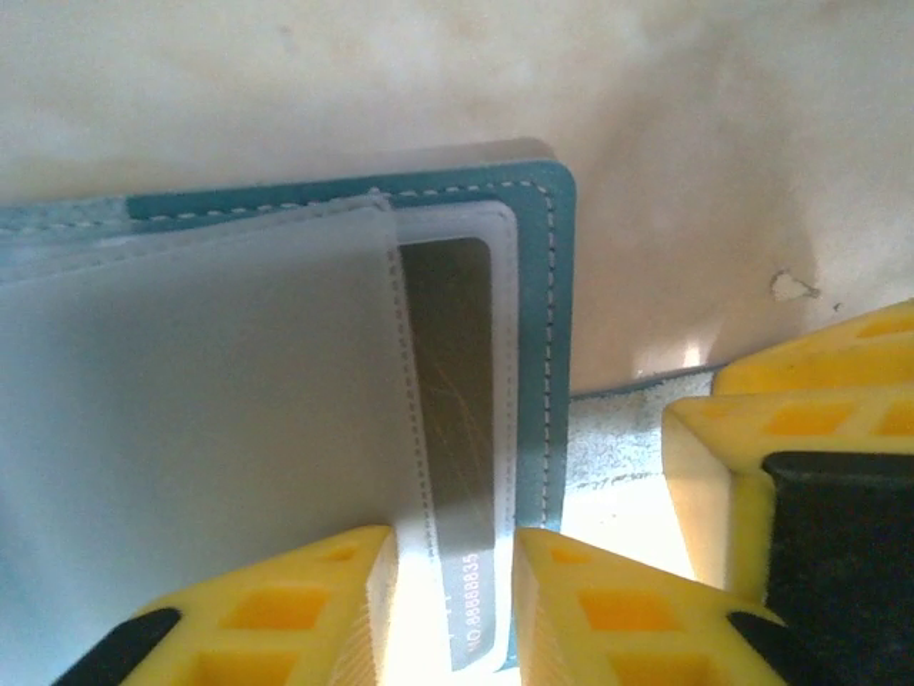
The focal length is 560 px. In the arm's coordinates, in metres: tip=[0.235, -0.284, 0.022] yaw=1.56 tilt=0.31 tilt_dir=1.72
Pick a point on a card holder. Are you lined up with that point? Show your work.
Card holder: pixel (550, 286)
Where the gripper would land: (444, 535)
Offset right in the picture ≈ 0.018 m
Offset up in the picture ≈ 0.043 m
Picture right, in the arm's axes = (cos(yaw), sin(yaw)) = (cos(1.56), sin(1.56)) = (0.011, 1.000)
Picture up, in the arm's axes = (-sin(yaw), cos(yaw)) = (-1.000, 0.011)
Move = offset right * picture right + offset up * picture up = 0.018 * (0.011, 1.000) + 0.043 * (-1.000, 0.011) = (-0.043, 0.018) m
New position = tip + move = (0.235, -0.284) + (-0.043, 0.018) = (0.192, -0.266) m
Distance to move = sqrt((-0.043)^2 + 0.018^2) = 0.047 m
Lined up (within 0.02 m)? 0.047 >= 0.02, so no
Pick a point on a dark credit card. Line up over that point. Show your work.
Dark credit card: pixel (454, 356)
Where the gripper would land: (444, 535)
Offset right in the picture ≈ 0.002 m
Offset up in the picture ≈ 0.034 m
Picture right, in the arm's axes = (cos(yaw), sin(yaw)) = (cos(1.56), sin(1.56)) = (0.011, 1.000)
Picture up, in the arm's axes = (-sin(yaw), cos(yaw)) = (-1.000, 0.011)
Move = offset right * picture right + offset up * picture up = 0.002 * (0.011, 1.000) + 0.034 * (-1.000, 0.011) = (-0.034, 0.002) m
New position = tip + move = (0.235, -0.284) + (-0.034, 0.002) = (0.201, -0.282) m
Distance to move = sqrt((-0.034)^2 + 0.002^2) = 0.034 m
Lined up before moving (within 0.02 m)? 0.034 >= 0.02, so no
